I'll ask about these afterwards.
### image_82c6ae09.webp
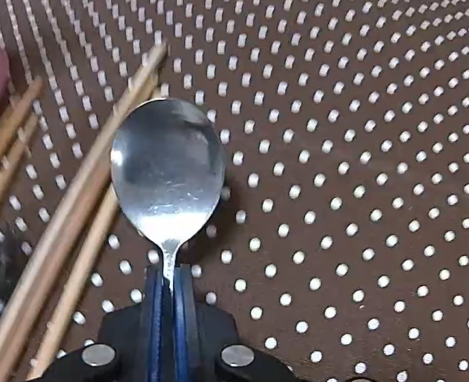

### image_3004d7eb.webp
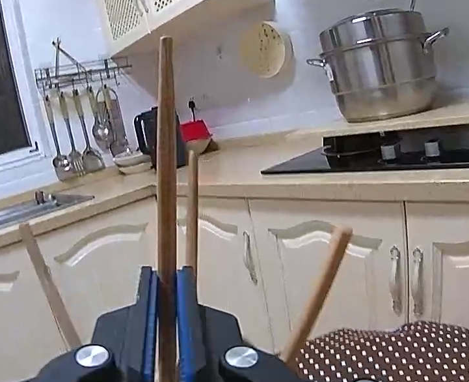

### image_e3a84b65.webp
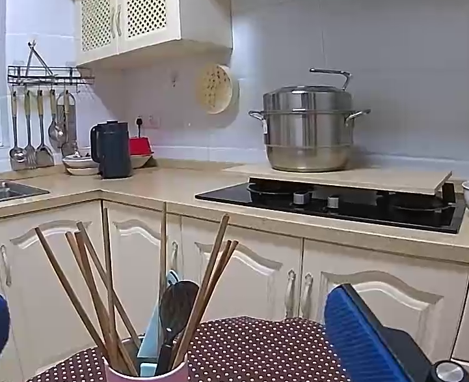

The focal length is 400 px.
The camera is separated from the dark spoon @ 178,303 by 333 mm.
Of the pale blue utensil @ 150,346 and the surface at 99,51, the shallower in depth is the pale blue utensil @ 150,346.
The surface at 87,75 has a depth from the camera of 1767 mm.
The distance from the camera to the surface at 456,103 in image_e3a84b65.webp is 1010 mm.
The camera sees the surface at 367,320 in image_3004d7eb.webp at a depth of 679 mm.
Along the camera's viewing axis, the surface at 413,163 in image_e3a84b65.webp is 1124 mm out.
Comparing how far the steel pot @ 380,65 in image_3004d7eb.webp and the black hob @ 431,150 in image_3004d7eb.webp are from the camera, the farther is the steel pot.
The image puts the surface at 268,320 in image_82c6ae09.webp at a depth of 151 mm.
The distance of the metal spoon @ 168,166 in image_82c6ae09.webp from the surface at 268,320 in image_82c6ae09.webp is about 70 mm.
